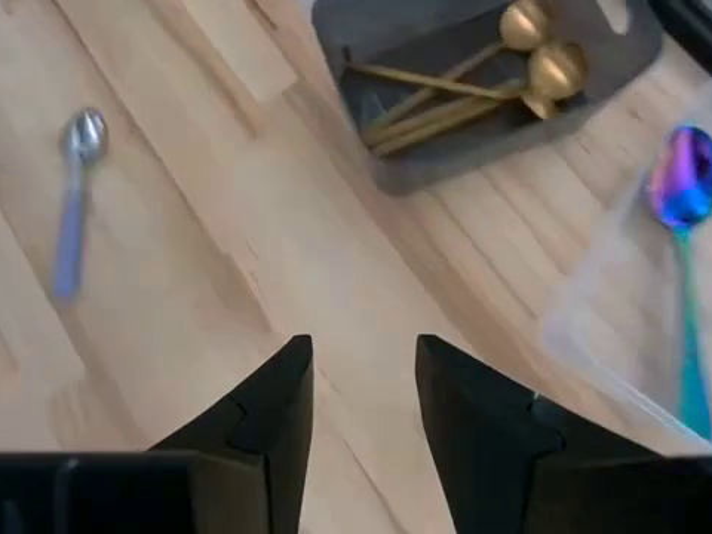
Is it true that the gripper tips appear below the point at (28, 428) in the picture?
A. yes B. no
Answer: B
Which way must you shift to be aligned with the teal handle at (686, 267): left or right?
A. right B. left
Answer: A
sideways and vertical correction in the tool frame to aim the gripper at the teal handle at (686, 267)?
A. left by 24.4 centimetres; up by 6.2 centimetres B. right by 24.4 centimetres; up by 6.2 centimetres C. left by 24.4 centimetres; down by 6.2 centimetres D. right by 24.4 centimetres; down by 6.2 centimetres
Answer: D
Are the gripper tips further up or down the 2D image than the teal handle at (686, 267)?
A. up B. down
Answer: B
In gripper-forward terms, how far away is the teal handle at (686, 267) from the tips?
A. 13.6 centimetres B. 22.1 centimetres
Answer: B
